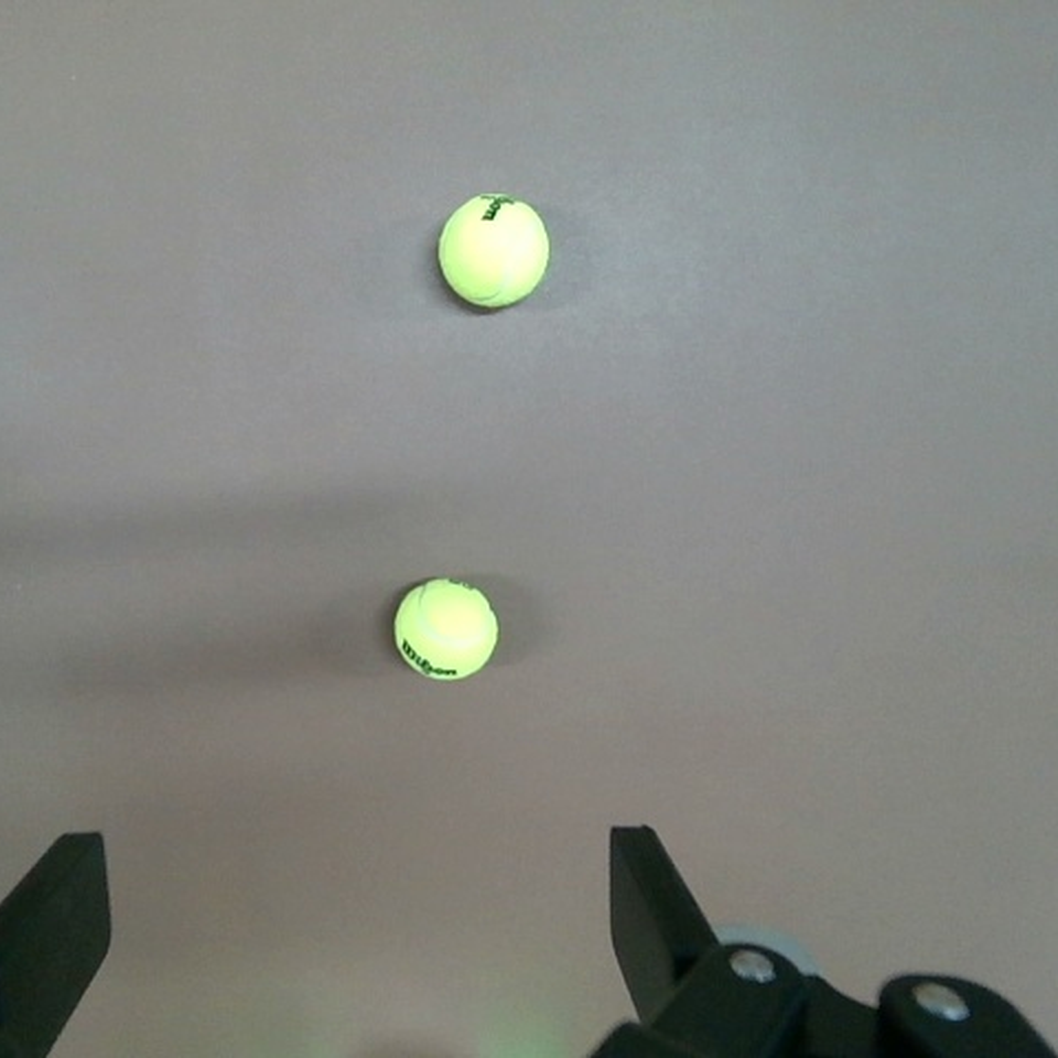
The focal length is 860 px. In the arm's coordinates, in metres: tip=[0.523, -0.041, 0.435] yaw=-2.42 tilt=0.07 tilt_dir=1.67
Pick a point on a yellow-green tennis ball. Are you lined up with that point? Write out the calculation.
Yellow-green tennis ball: at (494, 236)
Going straight down, the gripper lands at: (420, 508)
Offset right in the image ≈ 0.048 m
Offset up in the image ≈ 0.173 m
Image right, in the arm's axes = (cos(yaw), sin(yaw)) = (cos(-2.42), sin(-2.42)) = (-0.751, -0.661)
Image up, in the arm's axes = (-sin(yaw), cos(yaw)) = (0.661, -0.751)
Move = offset right · image right + offset up · image up = 0.048 · (-0.751, -0.661) + 0.173 · (0.661, -0.751) = (0.078, -0.162) m
Goal = tip + move = (0.523, -0.041) + (0.078, -0.162) = (0.601, -0.203) m
Length of the move = √(0.078² + (-0.162)²) = 0.180 m
Lined up (within 0.02 m)? 0.180 ≥ 0.02, so no
